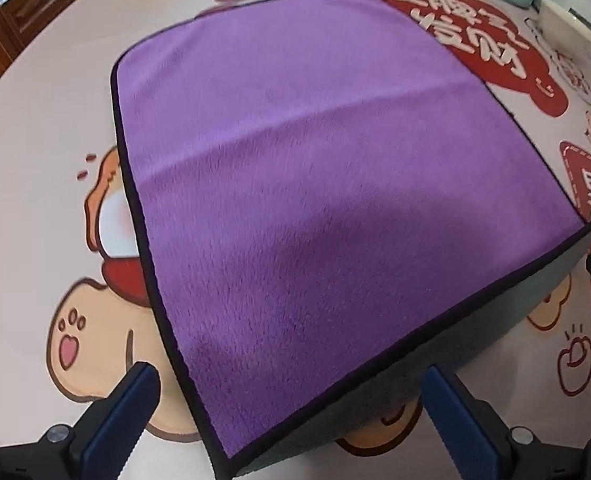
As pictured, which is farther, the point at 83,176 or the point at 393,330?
the point at 83,176

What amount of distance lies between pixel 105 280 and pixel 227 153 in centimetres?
10.1

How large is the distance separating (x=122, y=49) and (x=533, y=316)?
400 millimetres

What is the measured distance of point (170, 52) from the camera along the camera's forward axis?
228 mm

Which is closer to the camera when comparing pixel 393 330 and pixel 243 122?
pixel 393 330

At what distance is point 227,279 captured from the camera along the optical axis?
155 millimetres

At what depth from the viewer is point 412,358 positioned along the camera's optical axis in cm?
12.2

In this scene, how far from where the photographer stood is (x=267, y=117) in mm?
196

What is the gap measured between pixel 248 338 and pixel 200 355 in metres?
0.024

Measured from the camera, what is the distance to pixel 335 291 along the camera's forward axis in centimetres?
15.5

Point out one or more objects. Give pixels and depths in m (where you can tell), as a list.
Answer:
- purple towel (317,192): 0.175 m
- grey underside (422,382)

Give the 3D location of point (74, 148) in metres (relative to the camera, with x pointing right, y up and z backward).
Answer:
(-0.163, 0.073, -0.195)

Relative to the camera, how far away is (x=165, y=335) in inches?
5.69

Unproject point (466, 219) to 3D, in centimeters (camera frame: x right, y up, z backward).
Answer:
(10.1, 1.4, -17.4)

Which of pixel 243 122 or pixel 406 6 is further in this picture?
pixel 406 6

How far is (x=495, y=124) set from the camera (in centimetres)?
21.0

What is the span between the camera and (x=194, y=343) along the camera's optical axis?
143 millimetres

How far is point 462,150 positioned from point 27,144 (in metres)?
0.341
